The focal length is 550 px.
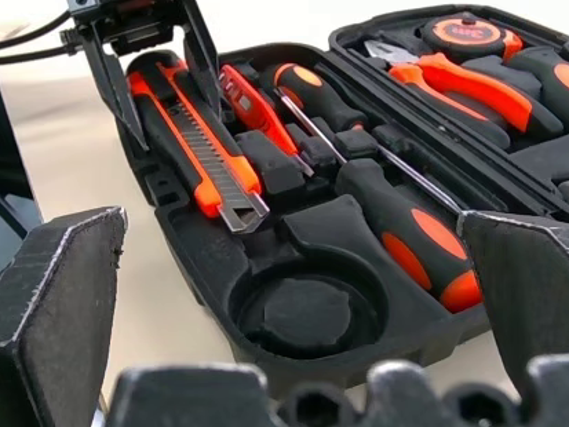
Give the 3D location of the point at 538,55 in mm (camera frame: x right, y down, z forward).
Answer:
(149, -93, 325)

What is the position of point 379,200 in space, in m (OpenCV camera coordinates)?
(0.041, -0.006, 0.239)

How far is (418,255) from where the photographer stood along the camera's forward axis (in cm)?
21.6

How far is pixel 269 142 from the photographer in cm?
26.9

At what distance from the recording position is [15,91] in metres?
0.42

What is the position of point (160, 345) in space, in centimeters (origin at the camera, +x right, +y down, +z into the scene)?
(-5.1, 5.4, 22.1)

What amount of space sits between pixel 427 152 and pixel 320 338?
0.12 m

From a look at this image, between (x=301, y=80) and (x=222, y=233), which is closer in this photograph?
(x=222, y=233)

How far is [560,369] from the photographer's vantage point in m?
0.05

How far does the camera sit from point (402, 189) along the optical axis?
255mm

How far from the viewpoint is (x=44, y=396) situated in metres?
0.06

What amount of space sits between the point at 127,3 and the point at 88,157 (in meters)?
0.11

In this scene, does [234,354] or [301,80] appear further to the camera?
[301,80]

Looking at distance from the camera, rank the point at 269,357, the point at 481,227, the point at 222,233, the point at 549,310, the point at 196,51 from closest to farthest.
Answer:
1. the point at 549,310
2. the point at 481,227
3. the point at 269,357
4. the point at 222,233
5. the point at 196,51

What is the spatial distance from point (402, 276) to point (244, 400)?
0.17m

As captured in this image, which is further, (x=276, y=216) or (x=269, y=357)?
(x=276, y=216)

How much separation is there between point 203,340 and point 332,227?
71 millimetres

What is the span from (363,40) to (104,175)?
0.651 feet

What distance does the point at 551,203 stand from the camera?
233 millimetres

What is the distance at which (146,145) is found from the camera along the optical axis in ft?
0.87

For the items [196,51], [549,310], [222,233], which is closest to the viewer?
[549,310]

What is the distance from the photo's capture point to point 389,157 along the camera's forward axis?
0.882 ft

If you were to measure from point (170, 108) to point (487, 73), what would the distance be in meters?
0.18
